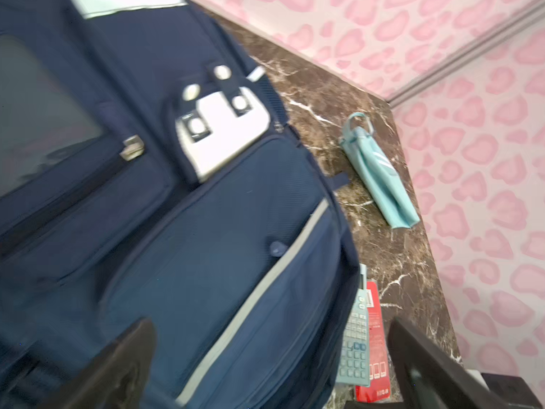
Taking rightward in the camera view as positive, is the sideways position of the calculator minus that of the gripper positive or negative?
Positive.
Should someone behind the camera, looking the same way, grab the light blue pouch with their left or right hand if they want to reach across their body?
Left.
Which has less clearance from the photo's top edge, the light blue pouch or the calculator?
The light blue pouch.
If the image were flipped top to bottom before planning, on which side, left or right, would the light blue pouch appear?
Right.
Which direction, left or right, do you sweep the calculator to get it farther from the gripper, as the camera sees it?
Right.
